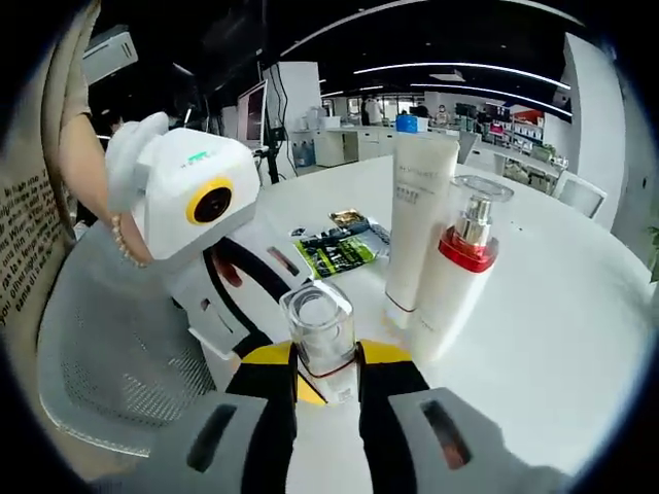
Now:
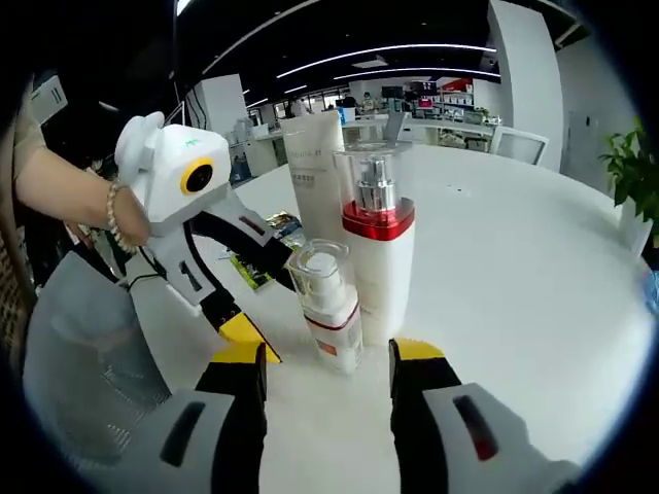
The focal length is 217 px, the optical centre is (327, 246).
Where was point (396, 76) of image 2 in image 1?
[472, 95]
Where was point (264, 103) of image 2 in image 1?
[338, 95]
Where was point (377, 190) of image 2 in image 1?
[474, 225]
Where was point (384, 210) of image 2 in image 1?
[477, 245]
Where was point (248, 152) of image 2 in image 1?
[317, 140]
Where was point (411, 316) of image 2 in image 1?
[458, 340]
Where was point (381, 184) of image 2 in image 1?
[481, 222]
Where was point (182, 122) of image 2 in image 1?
[262, 100]
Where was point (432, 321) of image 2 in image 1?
[474, 350]
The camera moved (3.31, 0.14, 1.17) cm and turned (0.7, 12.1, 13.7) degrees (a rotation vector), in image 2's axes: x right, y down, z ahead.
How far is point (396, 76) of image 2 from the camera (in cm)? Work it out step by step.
Same point in image 1: (472, 95)
Lens distortion: too large to triangulate
Depth by eye ≈ 401.5 cm
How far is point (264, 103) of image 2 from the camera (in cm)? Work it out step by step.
Same point in image 1: (338, 95)
Lens distortion: too large to triangulate
Depth by eye ≈ 463.7 cm
